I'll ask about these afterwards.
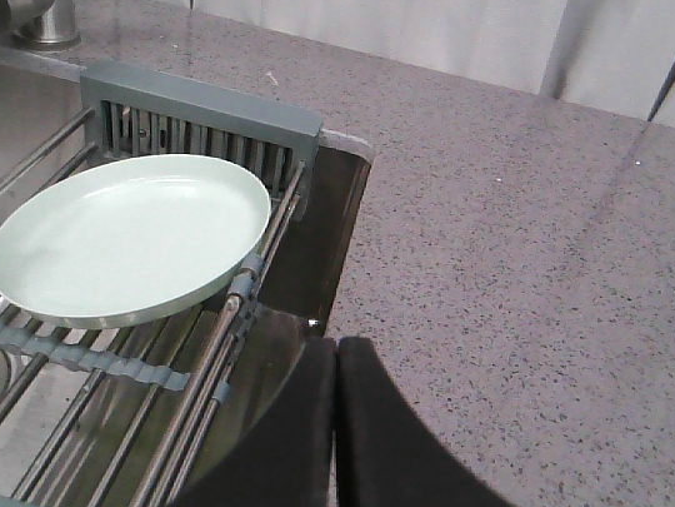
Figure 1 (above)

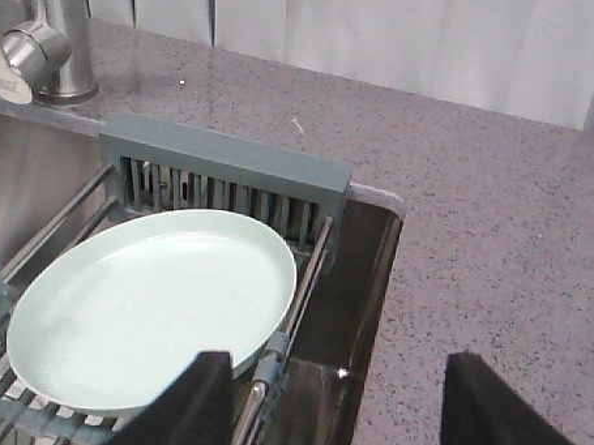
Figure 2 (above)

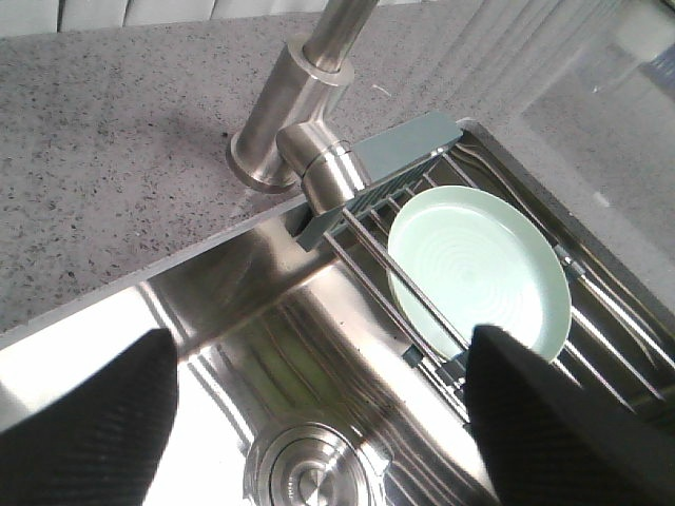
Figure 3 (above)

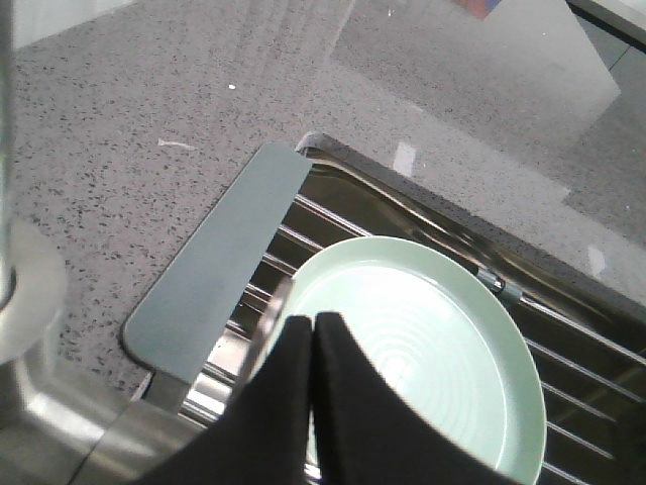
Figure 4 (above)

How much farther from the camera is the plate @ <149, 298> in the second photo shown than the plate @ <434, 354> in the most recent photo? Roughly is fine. 116 mm.
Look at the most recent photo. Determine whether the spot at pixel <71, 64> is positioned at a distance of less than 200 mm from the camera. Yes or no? No.
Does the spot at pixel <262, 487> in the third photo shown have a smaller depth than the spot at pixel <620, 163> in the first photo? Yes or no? Yes.
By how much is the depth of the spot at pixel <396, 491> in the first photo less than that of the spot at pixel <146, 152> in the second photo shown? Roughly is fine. 436 mm.
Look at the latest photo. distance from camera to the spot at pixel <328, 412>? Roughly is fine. 78 mm.
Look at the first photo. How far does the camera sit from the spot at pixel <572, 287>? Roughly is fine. 395 mm.
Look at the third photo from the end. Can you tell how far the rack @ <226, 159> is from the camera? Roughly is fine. 496 mm.
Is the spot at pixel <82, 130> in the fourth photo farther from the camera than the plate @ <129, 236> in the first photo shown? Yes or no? No.
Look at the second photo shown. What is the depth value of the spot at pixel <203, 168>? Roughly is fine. 501 mm.
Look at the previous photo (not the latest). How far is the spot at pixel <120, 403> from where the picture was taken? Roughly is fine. 85 mm.
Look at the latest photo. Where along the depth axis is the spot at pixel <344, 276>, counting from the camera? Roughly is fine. 342 mm.
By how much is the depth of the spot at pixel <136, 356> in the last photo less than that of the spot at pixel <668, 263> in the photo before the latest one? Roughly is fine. 373 mm.
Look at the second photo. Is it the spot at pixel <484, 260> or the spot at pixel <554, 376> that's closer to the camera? The spot at pixel <554, 376>.
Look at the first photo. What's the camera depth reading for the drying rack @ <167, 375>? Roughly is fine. 369 mm.
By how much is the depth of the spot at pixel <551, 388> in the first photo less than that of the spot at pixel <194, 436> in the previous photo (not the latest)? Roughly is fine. 70 mm.
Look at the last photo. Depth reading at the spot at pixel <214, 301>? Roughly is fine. 235 mm.
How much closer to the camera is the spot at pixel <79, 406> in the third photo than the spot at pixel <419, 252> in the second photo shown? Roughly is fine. 353 mm.
